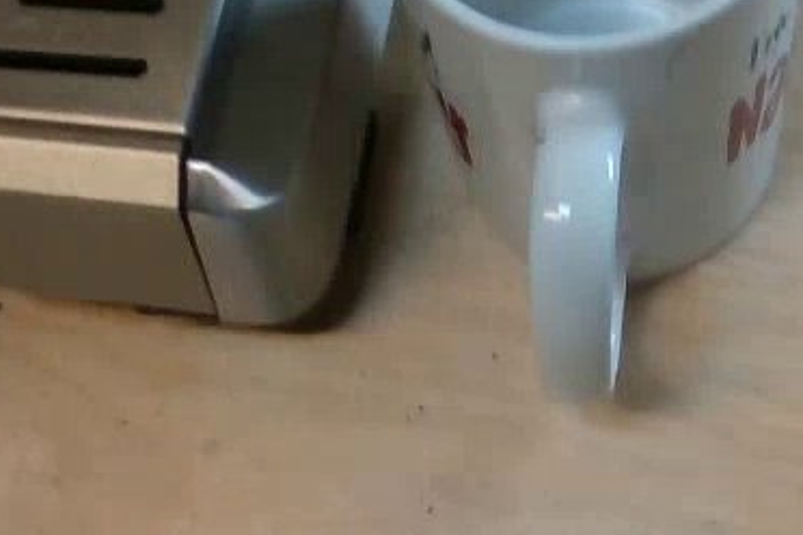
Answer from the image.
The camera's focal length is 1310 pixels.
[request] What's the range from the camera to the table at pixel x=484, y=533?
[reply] 30.7 cm.
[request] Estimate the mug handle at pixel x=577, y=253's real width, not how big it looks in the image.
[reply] 1.8 cm.
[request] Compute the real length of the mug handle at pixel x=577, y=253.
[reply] 6.3 cm.
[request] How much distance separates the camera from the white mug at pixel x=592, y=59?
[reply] 23.3 cm.
